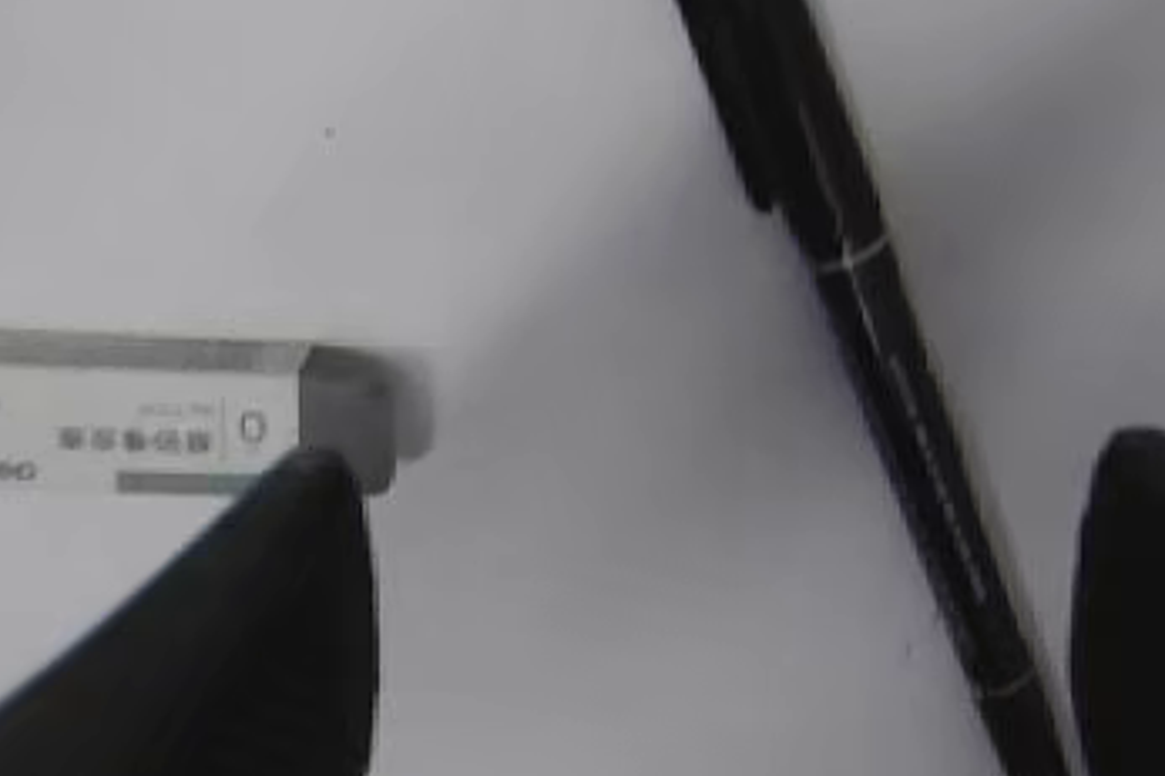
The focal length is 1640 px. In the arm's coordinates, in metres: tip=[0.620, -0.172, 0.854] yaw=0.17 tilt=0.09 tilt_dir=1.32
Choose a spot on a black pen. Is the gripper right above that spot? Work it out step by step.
Black pen: at (740, 1)
Where the gripper would land: (699, 214)
Error right in the image ≈ 0.004 m
Error up in the image ≈ 0.028 m
Image right, in the arm's axes = (cos(yaw), sin(yaw)) = (cos(0.17), sin(0.17)) = (0.986, 0.169)
Image up, in the arm's axes = (-sin(yaw), cos(yaw)) = (-0.169, 0.986)
Move = error right × image right + error up × image up = 0.004 × (0.986, 0.169) + 0.028 × (-0.169, 0.986) = (-0.001, 0.028) m
New position = tip + move = (0.620, -0.172) + (-0.001, 0.028) = (0.619, -0.144) m
Length of the move = √((-0.001)² + 0.028²) = 0.028 m
Lined up (within 0.02 m)? 0.028 ≥ 0.02, so no
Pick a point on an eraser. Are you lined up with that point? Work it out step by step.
Eraser: at (122, 414)
Where the gripper would land: (699, 214)
Error right in the image ≈ -0.067 m
Error up in the image ≈ -0.021 m
Image right, in the arm's axes = (cos(yaw), sin(yaw)) = (cos(0.17), sin(0.17)) = (0.986, 0.169)
Image up, in the arm's axes = (-sin(yaw), cos(yaw)) = (-0.169, 0.986)
Move = error right × image right + error up × image up = -0.067 × (0.986, 0.169) + (-0.021) × (-0.169, 0.986) = (-0.063, -0.032) m
New position = tip + move = (0.620, -0.172) + (-0.063, -0.032) = (0.557, -0.204) m
Length of the move = √((-0.063)² + (-0.032)²) = 0.071 m
Lined up (within 0.02 m)? 0.071 ≥ 0.02, so no
